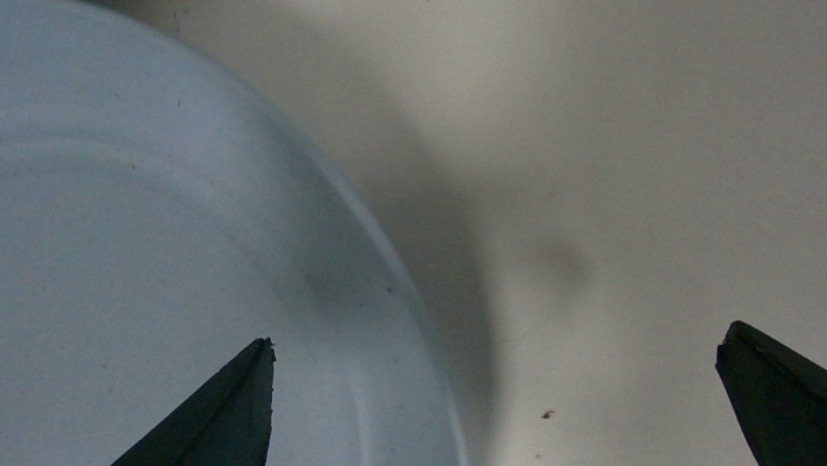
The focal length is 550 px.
How far is the blue plate at (154, 294) from my fingertips?
8.8 cm

